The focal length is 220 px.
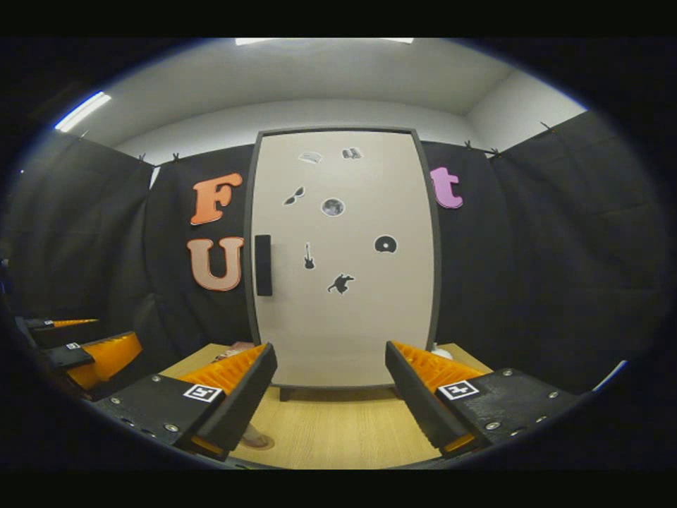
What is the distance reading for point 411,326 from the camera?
0.368 metres

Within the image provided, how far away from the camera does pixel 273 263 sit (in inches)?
14.63

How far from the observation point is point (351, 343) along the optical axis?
36.9 centimetres

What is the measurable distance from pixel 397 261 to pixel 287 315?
0.750 feet

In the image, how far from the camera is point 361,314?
0.371 m

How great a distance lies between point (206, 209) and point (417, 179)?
2.611 ft

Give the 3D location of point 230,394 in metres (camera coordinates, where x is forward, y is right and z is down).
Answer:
(0.066, -0.049, 0.071)

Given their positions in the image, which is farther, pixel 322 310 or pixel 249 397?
pixel 322 310

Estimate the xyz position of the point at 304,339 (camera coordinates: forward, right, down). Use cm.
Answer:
(36.9, -6.3, 18.0)

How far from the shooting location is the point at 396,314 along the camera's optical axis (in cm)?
37.0

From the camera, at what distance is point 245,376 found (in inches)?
3.42

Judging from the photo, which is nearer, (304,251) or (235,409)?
(235,409)

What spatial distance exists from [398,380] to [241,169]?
95.3 cm

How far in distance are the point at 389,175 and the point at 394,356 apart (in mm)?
366

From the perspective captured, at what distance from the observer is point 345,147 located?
1.258 feet

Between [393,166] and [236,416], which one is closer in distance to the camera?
[236,416]

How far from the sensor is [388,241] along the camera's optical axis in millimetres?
375
